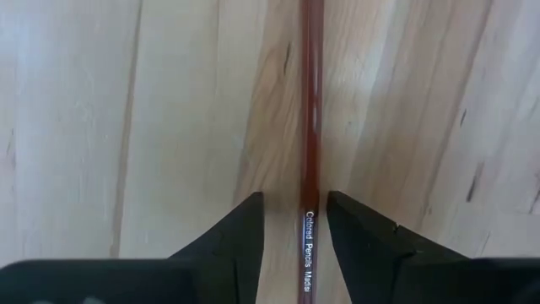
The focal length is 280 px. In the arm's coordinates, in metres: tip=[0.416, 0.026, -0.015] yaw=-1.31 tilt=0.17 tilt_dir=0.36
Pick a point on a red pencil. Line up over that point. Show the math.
Red pencil: at (310, 127)
Where the gripper would land: (297, 199)
Error right in the image ≈ 0.004 m
Error up in the image ≈ 0.029 m
Image right, in the arm's axes = (cos(yaw), sin(yaw)) = (cos(-1.31), sin(-1.31)) = (0.258, -0.966)
Image up, in the arm's axes = (-sin(yaw), cos(yaw)) = (0.966, 0.258)
Move = error right × image right + error up × image up = 0.004 × (0.258, -0.966) + 0.029 × (0.966, 0.258) = (0.029, 0.004) m
New position = tip + move = (0.416, 0.026) + (0.029, 0.004) = (0.445, 0.030) m
Length of the move = √(0.029² + 0.004²) = 0.029 m
Lined up already (within 0.02 m)? 0.029 ≥ 0.02, so no
